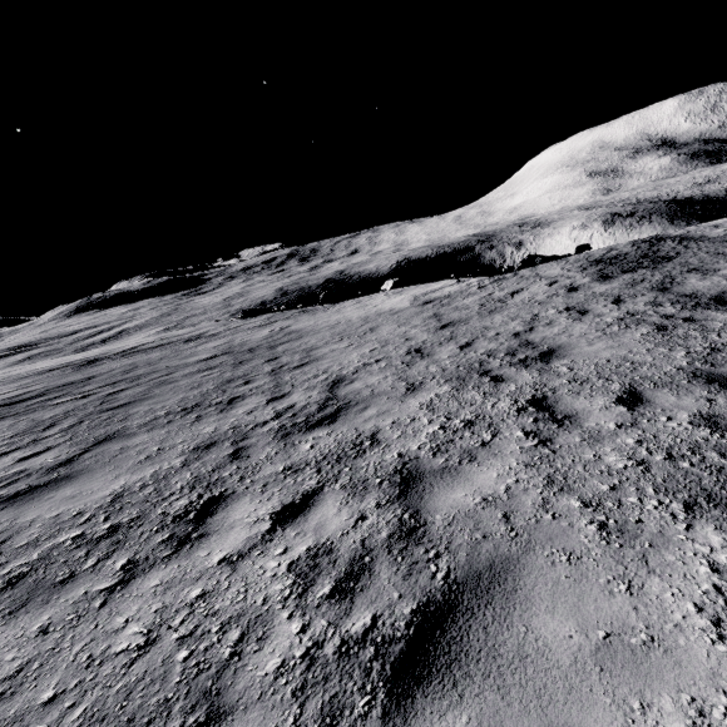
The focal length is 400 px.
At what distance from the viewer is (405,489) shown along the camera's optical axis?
3914 millimetres

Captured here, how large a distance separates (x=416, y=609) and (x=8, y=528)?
481 centimetres

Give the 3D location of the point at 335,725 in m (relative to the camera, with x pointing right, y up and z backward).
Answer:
(-0.14, -1.78, -2.03)

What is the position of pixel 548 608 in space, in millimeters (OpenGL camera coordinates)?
(1101, -1453, -2389)

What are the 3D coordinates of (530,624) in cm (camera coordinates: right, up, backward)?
(96, -150, -231)

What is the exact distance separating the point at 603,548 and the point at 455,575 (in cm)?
103

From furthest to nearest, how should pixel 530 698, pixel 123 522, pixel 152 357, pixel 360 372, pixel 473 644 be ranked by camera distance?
1. pixel 152 357
2. pixel 360 372
3. pixel 123 522
4. pixel 473 644
5. pixel 530 698

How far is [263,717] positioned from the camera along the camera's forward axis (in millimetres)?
2149

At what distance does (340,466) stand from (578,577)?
8.76 ft

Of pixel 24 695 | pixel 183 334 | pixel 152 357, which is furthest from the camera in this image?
pixel 183 334

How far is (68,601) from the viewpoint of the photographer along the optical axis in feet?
11.0

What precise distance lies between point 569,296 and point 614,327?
3547mm

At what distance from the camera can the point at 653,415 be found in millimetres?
4327

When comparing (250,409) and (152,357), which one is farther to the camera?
(152,357)

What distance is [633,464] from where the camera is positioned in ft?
11.7

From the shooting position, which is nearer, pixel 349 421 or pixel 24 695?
pixel 24 695

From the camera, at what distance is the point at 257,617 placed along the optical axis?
278cm

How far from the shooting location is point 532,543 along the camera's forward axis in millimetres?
2916

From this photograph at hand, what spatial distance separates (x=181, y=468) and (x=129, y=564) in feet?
6.24

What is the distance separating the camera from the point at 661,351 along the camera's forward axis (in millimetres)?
6164

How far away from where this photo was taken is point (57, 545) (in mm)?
4171

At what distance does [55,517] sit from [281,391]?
4.17 meters
